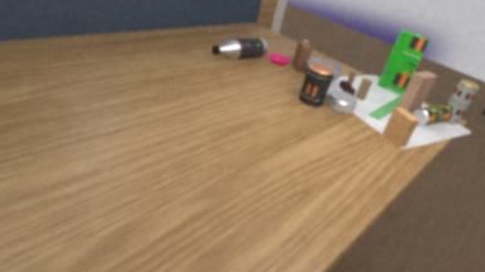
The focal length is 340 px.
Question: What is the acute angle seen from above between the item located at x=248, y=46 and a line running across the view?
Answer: Approximately 35 deg.

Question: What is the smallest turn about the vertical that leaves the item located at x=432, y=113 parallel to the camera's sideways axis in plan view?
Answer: Approximately 28 deg.

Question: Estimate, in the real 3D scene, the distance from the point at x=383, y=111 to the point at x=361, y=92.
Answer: Approximately 3.6 in.

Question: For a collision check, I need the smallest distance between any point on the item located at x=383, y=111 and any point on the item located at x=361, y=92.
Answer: Approximately 2.2 in.

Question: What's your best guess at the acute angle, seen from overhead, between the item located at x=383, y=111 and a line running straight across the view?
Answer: Approximately 46 deg.

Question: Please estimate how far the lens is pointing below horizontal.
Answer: Approximately 33 deg.

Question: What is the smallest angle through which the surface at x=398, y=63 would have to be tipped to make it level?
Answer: Approximately 90 deg.

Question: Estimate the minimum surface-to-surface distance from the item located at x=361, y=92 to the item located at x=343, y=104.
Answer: Approximately 3.0 in.

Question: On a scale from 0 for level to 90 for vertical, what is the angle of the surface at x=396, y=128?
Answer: Approximately 90 deg.

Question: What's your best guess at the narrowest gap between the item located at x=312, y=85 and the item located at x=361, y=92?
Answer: Approximately 5.9 in.

